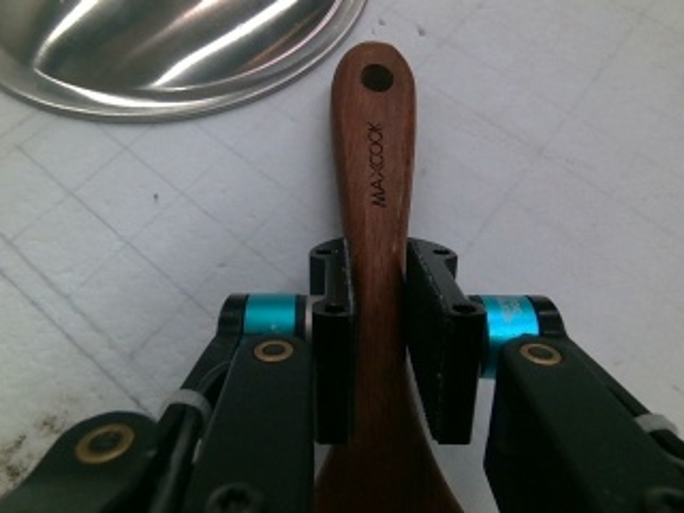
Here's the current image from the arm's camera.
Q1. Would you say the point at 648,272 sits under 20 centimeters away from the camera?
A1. Yes.

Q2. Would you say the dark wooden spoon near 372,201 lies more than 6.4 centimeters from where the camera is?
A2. Yes.

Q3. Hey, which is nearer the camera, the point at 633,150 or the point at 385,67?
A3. The point at 385,67.

